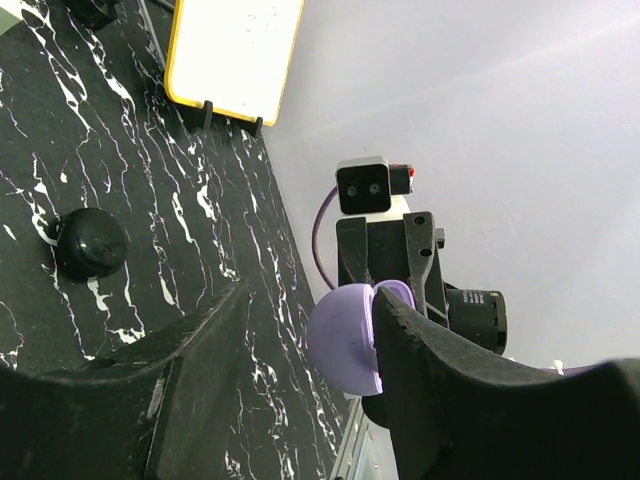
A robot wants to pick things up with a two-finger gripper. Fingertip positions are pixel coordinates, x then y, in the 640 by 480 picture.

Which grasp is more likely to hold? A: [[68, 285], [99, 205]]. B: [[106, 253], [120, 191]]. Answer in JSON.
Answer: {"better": "A", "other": "finger_hits_object"}

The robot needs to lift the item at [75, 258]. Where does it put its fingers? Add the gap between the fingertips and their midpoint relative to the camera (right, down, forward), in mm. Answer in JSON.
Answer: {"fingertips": [[66, 196], [109, 291]], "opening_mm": 71, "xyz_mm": [-157, 2, 272]}

